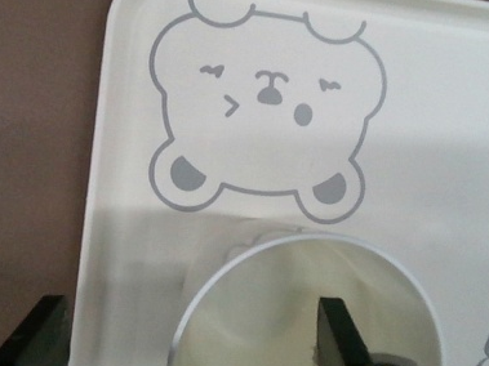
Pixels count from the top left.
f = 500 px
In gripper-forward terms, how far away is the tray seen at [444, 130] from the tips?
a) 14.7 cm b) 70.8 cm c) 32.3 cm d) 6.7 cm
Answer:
d) 6.7 cm
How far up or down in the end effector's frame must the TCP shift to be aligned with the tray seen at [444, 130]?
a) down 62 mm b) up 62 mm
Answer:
b) up 62 mm
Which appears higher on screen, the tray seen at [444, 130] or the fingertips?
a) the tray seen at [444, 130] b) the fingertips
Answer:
a) the tray seen at [444, 130]
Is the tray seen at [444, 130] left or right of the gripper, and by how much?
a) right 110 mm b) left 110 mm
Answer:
a) right 110 mm
